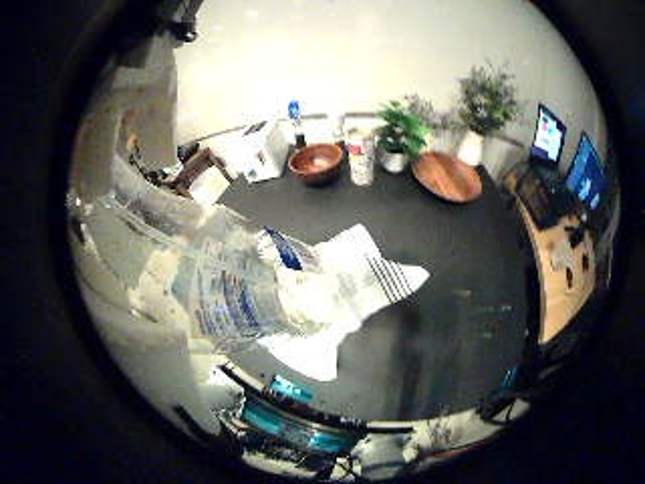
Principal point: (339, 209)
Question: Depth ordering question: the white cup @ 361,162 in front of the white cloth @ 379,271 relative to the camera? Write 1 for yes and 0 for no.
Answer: 0

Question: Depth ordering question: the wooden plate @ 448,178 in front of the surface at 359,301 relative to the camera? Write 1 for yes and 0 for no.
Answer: 0

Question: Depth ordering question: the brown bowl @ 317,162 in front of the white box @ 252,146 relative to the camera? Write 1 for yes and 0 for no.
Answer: 0

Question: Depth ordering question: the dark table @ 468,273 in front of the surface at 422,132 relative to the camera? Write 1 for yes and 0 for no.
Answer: 1

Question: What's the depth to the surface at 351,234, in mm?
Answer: Approximately 357 millimeters.

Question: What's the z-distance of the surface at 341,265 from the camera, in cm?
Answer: I'd estimate 28.9 centimeters.

